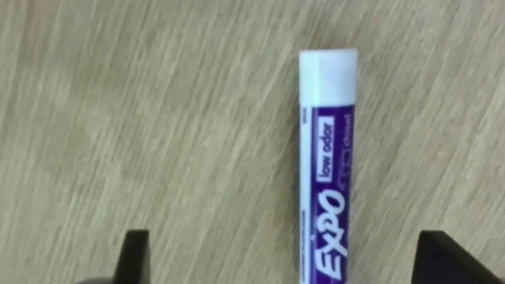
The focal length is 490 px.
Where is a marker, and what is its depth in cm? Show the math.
Pixel: (328, 66)
Endpoints: (300, 182), (351, 182)
Apparent span = 351 - 300 = 51 px
Real span ≈ 1.7 cm
Depth = focal length * real span / apparent span = 490 * 1.7 / 51 = 16.3 cm
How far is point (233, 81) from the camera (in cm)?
16.9
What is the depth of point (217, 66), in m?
0.167
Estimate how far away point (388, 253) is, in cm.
18.8
